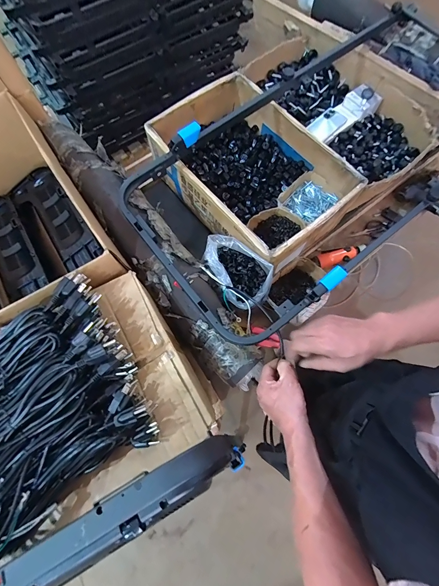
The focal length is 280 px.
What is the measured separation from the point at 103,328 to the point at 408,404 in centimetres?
47.4

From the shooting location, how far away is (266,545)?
121.1 centimetres

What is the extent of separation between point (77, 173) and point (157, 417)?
2.020ft

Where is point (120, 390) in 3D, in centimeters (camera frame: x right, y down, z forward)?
(-16.9, 16.6, 48.0)

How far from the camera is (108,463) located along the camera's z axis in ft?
1.552

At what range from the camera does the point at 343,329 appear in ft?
1.540

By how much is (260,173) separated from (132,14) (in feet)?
3.241

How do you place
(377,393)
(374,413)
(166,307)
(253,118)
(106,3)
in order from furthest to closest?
1. (106,3)
2. (253,118)
3. (166,307)
4. (377,393)
5. (374,413)

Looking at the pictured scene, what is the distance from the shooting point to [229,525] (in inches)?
48.27

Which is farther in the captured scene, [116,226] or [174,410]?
[116,226]

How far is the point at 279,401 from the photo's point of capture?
48.7 cm

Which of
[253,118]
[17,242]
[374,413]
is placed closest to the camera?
[374,413]

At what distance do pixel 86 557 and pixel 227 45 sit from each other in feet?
7.330

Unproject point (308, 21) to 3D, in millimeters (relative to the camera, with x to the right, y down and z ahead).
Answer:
(289, -887, 931)

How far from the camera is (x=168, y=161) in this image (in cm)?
69.0

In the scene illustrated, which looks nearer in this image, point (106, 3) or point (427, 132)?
point (427, 132)

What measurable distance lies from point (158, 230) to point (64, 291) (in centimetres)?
24.4

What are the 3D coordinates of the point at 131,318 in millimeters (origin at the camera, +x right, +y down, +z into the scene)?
(-172, 49, 552)

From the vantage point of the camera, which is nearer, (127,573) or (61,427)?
(61,427)

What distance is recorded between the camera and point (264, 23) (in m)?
1.086

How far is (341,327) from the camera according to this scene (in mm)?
472

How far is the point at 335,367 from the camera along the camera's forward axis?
47.2 centimetres

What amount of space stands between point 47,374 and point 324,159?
0.809m
